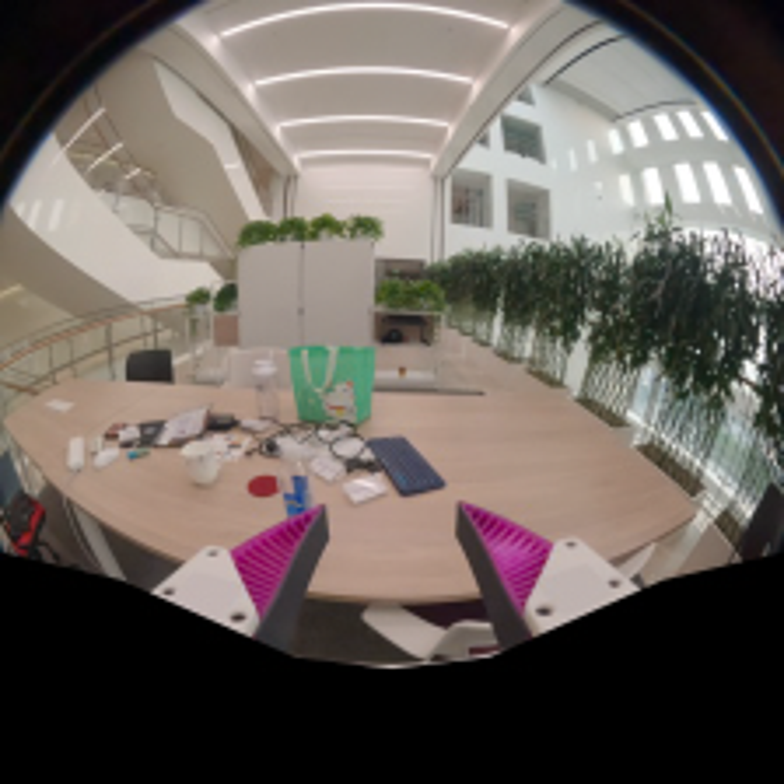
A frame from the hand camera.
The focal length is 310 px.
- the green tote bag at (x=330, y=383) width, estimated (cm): 26.8
